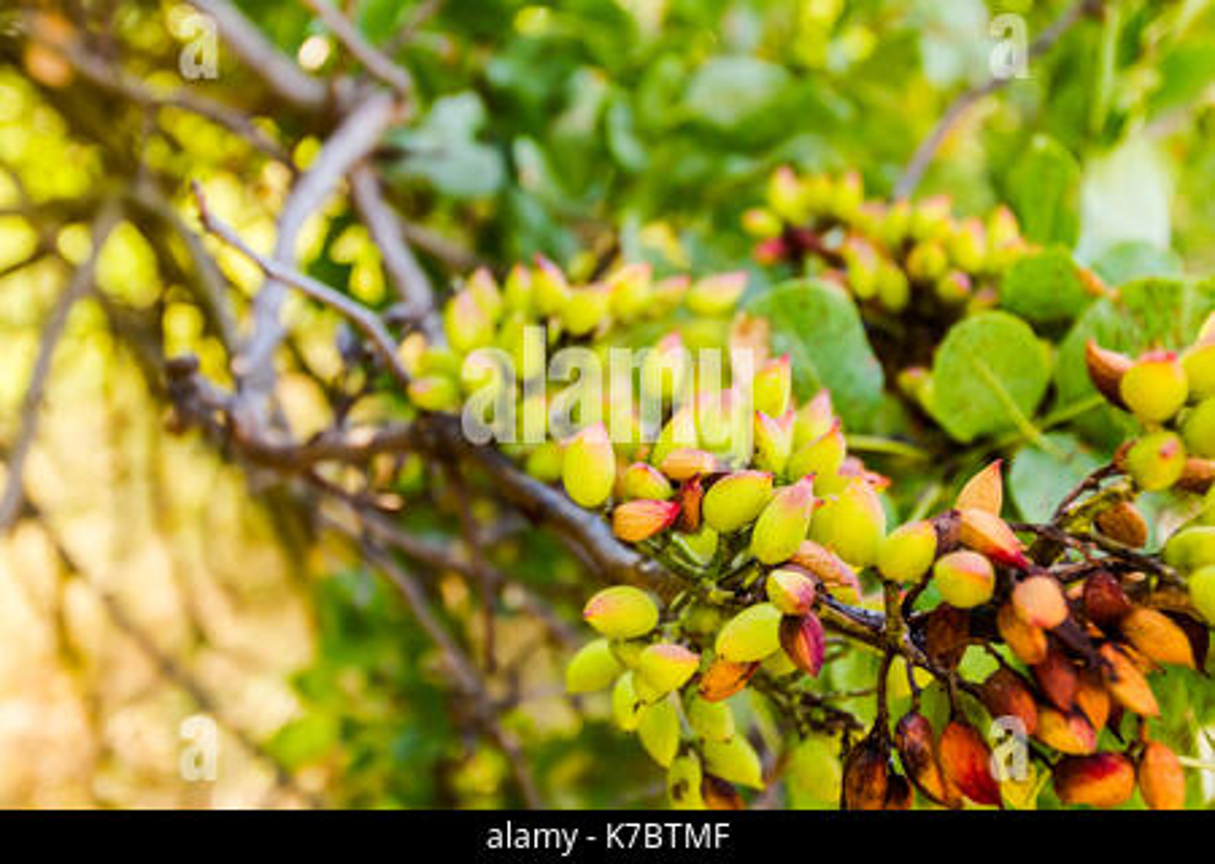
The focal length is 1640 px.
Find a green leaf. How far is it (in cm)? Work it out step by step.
Location: (824, 346)
Edges: (781, 284), (870, 417)
Size in the image = √((870 - 781)² + (417 - 284)²) = 160 px
Actual size ≈ 4.4 cm
Distance from the camera = focal length · actual size / size in the image = 1640 · 4.4 / 160 = 45.1 cm
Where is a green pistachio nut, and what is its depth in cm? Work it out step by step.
Location: (784, 522)
Edges: (762, 562), (811, 479)
Size in the image = √((811 - 762)² + (562 - 479)²) = 96 px
Actual size ≈ 2.0 cm
Distance from the camera = focal length · actual size / size in the image = 1640 · 2.0 / 96 = 34.2 cm
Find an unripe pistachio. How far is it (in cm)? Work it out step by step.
Location: (922, 760)
Edges: (903, 716), (946, 805)
Size in the image = √((946 - 903)² + (805 - 716)²) = 99 px
Actual size ≈ 2.1 cm
Distance from the camera = focal length · actual size / size in the image = 1640 · 2.1 / 99 = 34.8 cm
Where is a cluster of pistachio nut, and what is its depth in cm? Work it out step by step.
Location: (884, 241)
Edges: (746, 211), (1005, 268)
Size in the image = √((1005 - 746)² + (268 - 211)²) = 265 px
Actual size ≈ 8.1 cm
Distance from the camera = focal length · actual size / size in the image = 1640 · 8.1 / 265 = 50.1 cm
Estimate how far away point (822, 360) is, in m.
0.456
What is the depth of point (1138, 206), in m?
0.561
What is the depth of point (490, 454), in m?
0.448
